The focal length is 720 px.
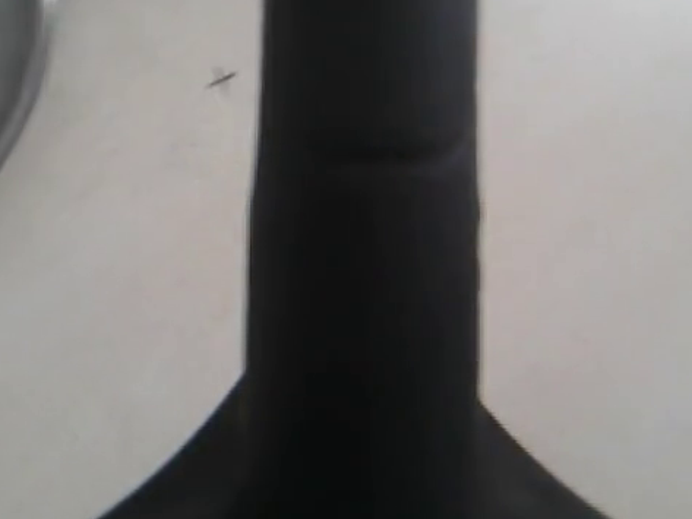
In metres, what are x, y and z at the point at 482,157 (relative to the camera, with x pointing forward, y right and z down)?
(0.246, 0.047, -0.035)

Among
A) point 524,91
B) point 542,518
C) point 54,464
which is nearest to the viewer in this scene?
point 542,518

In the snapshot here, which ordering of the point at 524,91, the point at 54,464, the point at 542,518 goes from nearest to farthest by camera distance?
the point at 542,518
the point at 54,464
the point at 524,91

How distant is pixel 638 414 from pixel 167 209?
0.18m

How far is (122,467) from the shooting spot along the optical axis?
8.66 inches

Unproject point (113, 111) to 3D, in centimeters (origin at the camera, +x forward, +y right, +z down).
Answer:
(21.9, -7.1, -4.5)

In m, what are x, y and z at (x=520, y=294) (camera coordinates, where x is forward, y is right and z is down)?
(0.251, 0.060, 0.012)

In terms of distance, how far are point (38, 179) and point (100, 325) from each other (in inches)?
1.86

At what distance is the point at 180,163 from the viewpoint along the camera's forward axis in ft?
0.73

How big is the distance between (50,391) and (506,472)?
0.17 meters

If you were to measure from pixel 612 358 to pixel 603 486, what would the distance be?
0.04m

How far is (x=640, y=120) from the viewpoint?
0.26 metres

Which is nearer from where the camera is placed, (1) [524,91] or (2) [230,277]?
(2) [230,277]

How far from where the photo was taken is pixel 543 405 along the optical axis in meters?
0.25

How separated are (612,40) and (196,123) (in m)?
0.15

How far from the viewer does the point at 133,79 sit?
0.22m

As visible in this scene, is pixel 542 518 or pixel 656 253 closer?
pixel 542 518

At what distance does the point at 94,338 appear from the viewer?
0.22m

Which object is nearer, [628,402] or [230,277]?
[230,277]

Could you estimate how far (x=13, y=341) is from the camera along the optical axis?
21.3 centimetres

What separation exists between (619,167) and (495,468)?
8.07 inches

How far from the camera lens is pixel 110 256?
219 mm

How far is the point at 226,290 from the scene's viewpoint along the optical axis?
22.7 cm
